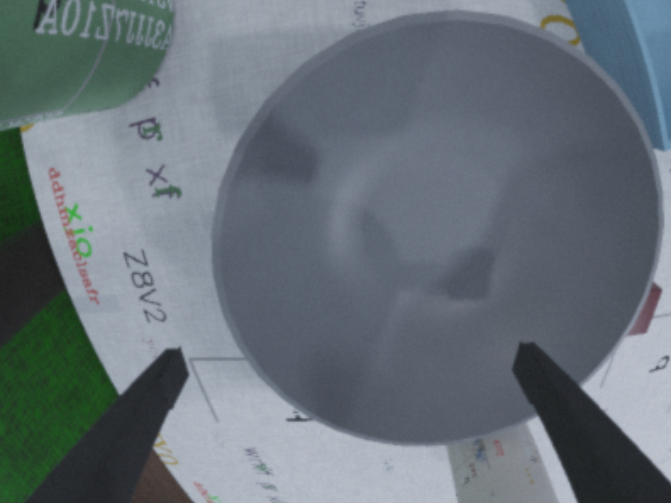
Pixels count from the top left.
[INFO] line length the surface at (338,217) to the surface at (278,187): 0.038 m
[INFO] d(the surface at (87,95), the bowl located at (436,226)): 0.153 m
[INFO] the bowl located at (436,226) observed depth: 0.158 m
[INFO] the surface at (412,109) camera range: 0.129 m
[INFO] the surface at (278,187) z-depth: 0.126 m
[INFO] d_depth(the surface at (338,217), the surface at (87,95)): 0.054 m
[INFO] the surface at (443,412) distance from lens: 0.152 m
[INFO] the surface at (349,105) depth from viewpoint: 0.118 m
